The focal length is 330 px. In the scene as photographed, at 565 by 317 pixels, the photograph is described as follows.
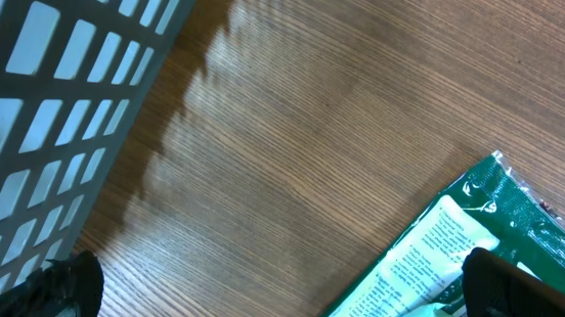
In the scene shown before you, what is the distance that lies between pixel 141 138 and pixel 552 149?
31.7cm

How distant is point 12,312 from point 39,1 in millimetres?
110

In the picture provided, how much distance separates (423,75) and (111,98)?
0.22 metres

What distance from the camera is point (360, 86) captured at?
249 mm

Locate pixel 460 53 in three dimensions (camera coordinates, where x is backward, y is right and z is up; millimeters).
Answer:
(-239, 131, 77)

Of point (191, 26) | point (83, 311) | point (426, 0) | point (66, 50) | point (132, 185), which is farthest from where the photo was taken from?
point (132, 185)

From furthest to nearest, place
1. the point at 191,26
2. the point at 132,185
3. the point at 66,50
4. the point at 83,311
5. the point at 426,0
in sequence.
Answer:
the point at 132,185, the point at 191,26, the point at 426,0, the point at 66,50, the point at 83,311

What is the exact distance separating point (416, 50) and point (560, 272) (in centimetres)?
19.6

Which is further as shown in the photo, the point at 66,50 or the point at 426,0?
the point at 426,0

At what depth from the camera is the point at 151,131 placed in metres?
0.27

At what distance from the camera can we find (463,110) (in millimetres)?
243

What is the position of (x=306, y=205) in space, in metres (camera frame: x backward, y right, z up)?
(-0.263, 0.019, -0.037)

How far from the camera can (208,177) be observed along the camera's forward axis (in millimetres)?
270

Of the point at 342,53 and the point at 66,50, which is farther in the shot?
the point at 342,53

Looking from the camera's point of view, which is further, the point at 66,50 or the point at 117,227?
the point at 117,227

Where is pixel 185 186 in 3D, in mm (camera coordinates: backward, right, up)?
(-273, -79, -23)

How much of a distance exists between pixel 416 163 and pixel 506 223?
77 mm

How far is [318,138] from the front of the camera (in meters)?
0.26

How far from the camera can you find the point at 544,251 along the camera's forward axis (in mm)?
239

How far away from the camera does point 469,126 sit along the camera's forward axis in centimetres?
24.4

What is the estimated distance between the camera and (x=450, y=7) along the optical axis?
0.774 ft

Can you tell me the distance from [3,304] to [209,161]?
8.18 inches

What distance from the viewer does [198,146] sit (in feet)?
0.88
